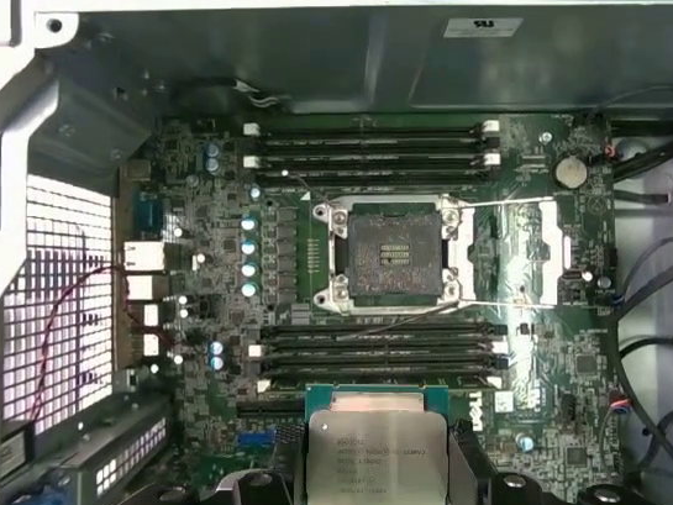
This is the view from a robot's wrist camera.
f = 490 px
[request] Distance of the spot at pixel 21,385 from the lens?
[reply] 18.6 centimeters
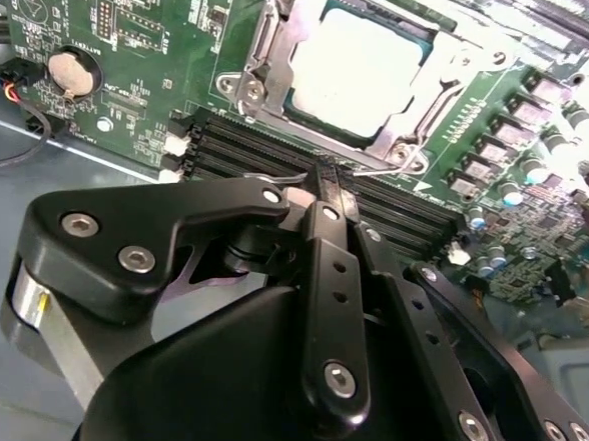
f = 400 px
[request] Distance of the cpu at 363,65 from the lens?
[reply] 15.0 centimeters
